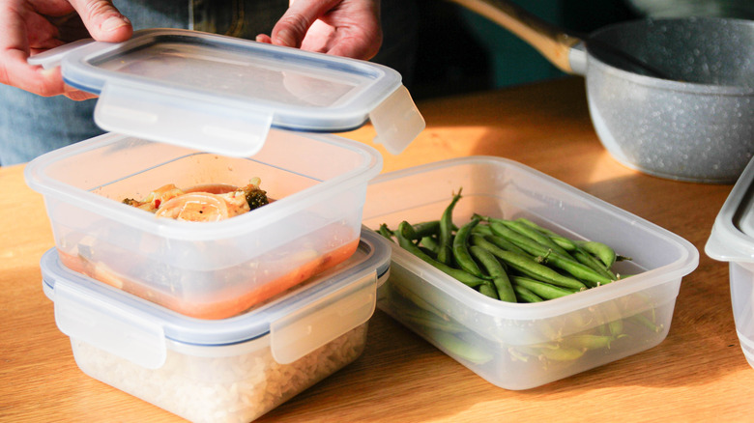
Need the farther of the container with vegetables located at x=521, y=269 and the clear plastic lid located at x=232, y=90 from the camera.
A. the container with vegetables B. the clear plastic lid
A.
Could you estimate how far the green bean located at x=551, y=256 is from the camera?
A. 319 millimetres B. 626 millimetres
B.
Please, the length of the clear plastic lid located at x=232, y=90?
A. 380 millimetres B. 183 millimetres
B.
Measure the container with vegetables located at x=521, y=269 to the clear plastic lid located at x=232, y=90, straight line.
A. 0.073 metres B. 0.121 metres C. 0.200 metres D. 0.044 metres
C.
